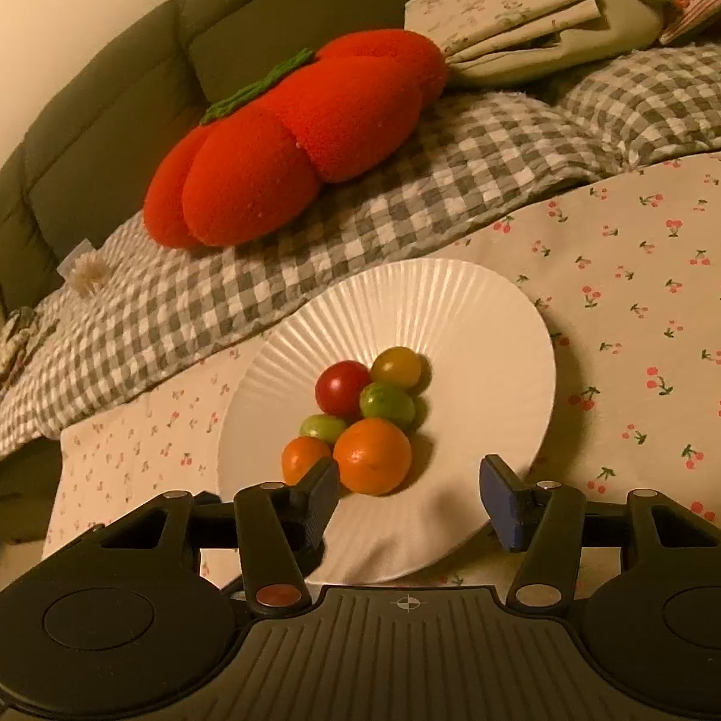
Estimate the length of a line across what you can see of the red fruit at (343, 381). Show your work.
True size ~ 3.5 cm
Edge pixels: (331, 414), (351, 360)
Size in pixels = sqrt((351 - 331)**2 + (414 - 360)**2) = 58 px
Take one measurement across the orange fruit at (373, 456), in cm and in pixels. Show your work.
True size ~ 4.0 cm
Edge pixels: (363, 420), (384, 494)
Size in pixels = sqrt((384 - 363)**2 + (494 - 420)**2) = 77 px
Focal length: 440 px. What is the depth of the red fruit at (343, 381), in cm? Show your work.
Depth = focal length * true size / size in pixels = 440 * 3.5 / 58 = 26.6 cm
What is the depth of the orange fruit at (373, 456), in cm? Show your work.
Depth = focal length * true size / size in pixels = 440 * 4.0 / 77 = 22.9 cm
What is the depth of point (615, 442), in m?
0.207
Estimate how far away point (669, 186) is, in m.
0.276
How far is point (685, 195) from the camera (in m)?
0.269
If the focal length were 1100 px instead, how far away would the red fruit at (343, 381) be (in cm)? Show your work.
Depth = focal length * true size / size in pixels = 1100 * 3.5 / 58 = 66.4 cm
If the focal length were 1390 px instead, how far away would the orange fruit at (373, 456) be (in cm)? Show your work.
Depth = focal length * true size / size in pixels = 1390 * 4.0 / 77 = 72.2 cm
